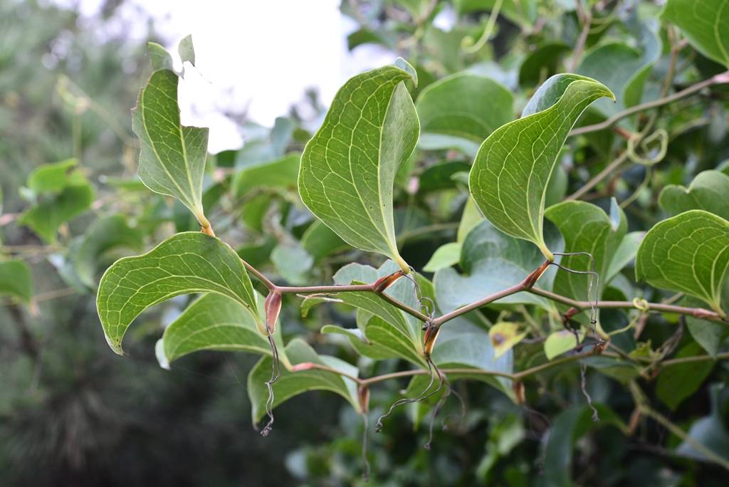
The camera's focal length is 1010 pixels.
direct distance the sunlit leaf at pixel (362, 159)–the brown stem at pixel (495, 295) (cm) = 6.5
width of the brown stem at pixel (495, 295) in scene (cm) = 0.3
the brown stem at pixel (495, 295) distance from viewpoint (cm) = 33.8
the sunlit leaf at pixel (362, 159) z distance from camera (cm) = 32.4
